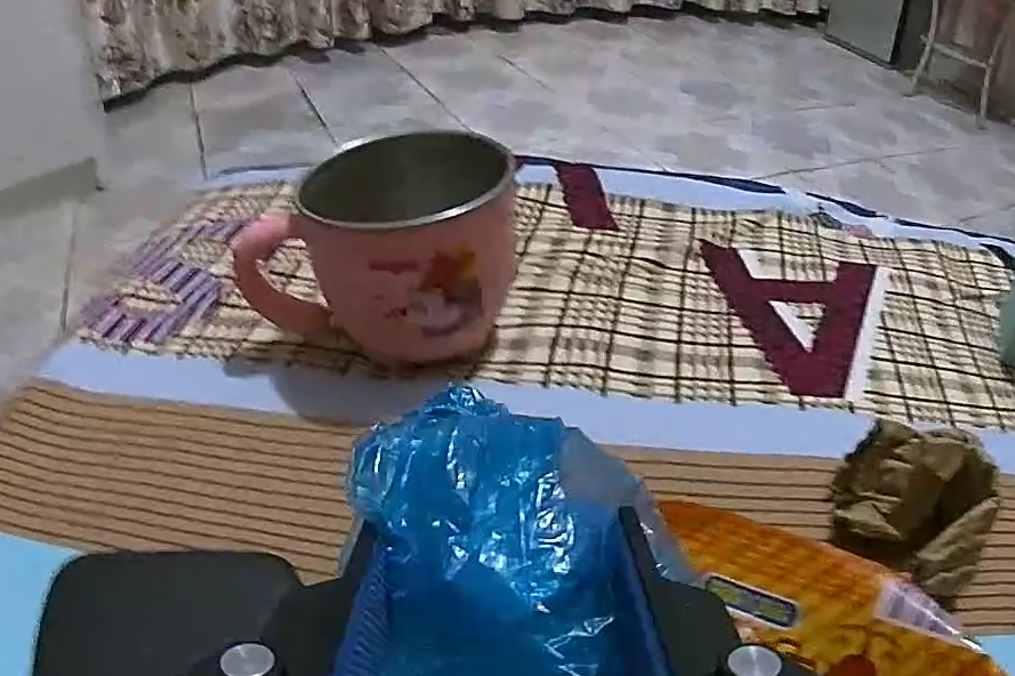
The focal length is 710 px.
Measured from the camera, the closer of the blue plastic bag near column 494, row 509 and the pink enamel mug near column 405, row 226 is the blue plastic bag.
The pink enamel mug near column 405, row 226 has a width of 10 cm.
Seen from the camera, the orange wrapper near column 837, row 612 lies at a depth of 17 cm.
